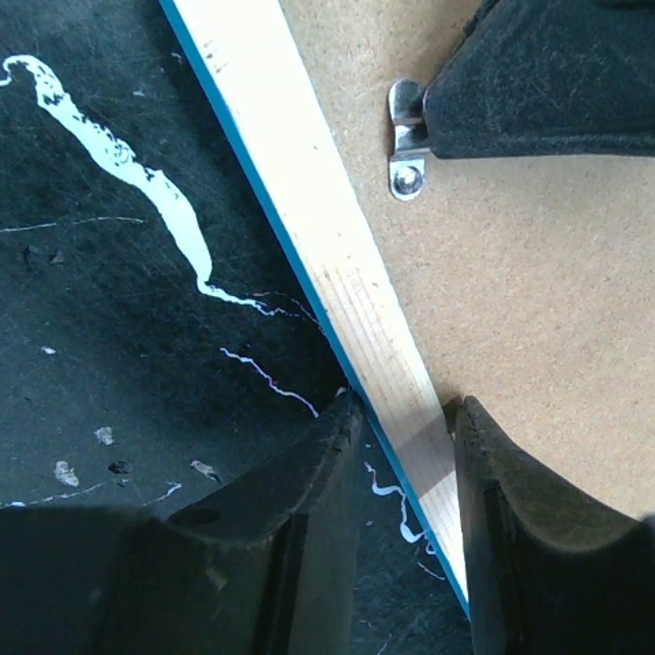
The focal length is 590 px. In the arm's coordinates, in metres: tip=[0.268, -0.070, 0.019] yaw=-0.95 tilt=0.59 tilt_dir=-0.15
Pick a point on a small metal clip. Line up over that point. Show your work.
Small metal clip: at (405, 94)
Spot straight below the gripper: (408, 403)
Offset right in the picture ≈ -0.003 m
Offset up in the picture ≈ 0.073 m
Picture right, in the arm's axes = (cos(yaw), sin(yaw)) = (cos(-0.95), sin(-0.95)) = (0.582, -0.813)
Picture up, in the arm's axes = (-sin(yaw), cos(yaw)) = (0.813, 0.582)
Move = offset right * picture right + offset up * picture up = -0.003 * (0.582, -0.813) + 0.073 * (0.813, 0.582) = (0.058, 0.045) m
New position = tip + move = (0.268, -0.070) + (0.058, 0.045) = (0.326, -0.025) m
Length of the move = sqrt(0.058^2 + 0.045^2) = 0.073 m
Already lined up (within 0.02 m)? 0.073 >= 0.02, so no
